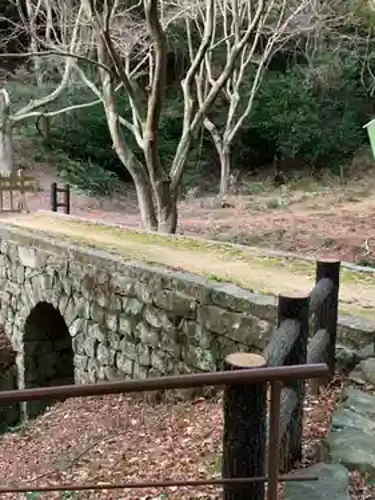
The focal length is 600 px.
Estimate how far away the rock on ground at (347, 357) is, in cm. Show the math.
Opposite edges: (344, 346), (344, 372)
Real size ≈ 18.0 cm
Size in pixels = 372 − 346 = 26 px
Depth = focal length × real size / size in pixels = 600 × 18.0 / 26 = 415.4 cm
